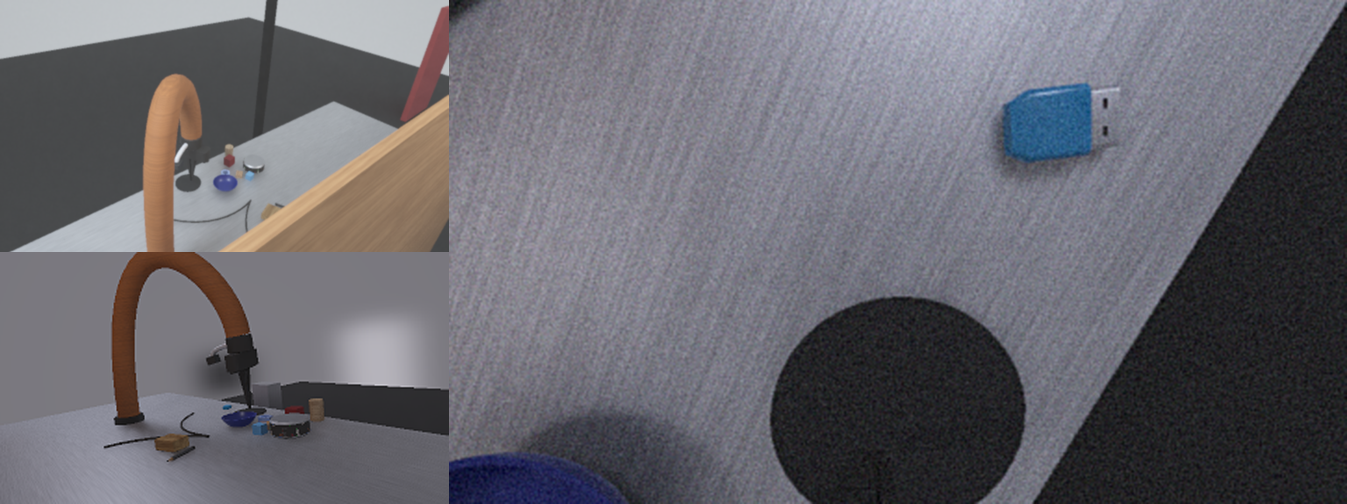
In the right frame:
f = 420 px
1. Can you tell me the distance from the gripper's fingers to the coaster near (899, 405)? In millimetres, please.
Something like 20 millimetres.
